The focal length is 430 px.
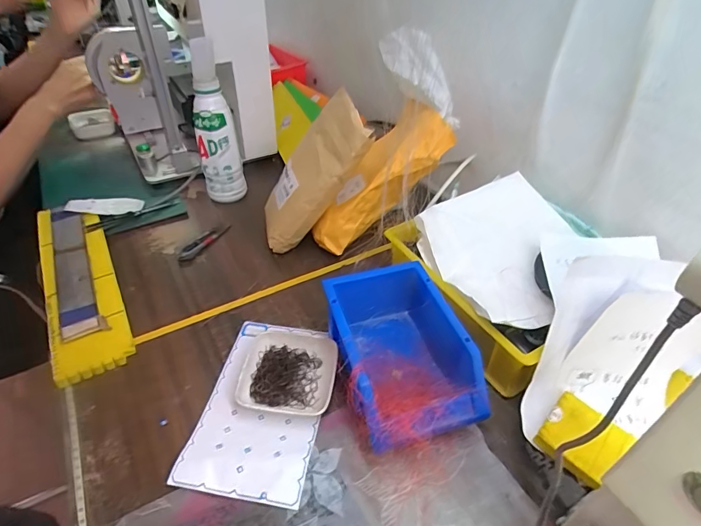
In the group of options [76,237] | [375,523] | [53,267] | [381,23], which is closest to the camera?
[375,523]

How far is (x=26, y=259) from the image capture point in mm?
691

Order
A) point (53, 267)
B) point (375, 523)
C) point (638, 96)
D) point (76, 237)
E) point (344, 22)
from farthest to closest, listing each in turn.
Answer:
point (344, 22) > point (76, 237) > point (53, 267) > point (638, 96) > point (375, 523)

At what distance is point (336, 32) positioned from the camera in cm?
89.6

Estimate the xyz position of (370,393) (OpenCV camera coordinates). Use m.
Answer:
(0.018, 0.116, 0.381)

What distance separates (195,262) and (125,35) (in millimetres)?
438

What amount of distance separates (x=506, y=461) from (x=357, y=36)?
2.736ft

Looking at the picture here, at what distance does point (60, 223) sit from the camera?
2.081 ft

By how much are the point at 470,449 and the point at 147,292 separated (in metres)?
0.446

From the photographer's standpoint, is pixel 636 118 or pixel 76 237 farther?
pixel 76 237

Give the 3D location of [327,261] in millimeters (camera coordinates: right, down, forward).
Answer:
(-34, -3, 623)

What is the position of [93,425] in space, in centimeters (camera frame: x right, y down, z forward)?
(-25.7, 16.2, 42.7)

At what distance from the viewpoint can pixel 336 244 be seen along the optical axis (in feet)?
1.991

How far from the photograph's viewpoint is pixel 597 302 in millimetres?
383

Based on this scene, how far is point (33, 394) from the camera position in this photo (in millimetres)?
1267

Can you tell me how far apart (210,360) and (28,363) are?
51.9 cm

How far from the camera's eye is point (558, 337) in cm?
40.1

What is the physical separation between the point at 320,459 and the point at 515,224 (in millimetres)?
351

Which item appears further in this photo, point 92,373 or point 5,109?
point 5,109

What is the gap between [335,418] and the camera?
437mm

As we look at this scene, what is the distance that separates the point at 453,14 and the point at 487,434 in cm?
73.1

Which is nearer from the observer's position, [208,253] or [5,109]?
[208,253]

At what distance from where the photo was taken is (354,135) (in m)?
0.540
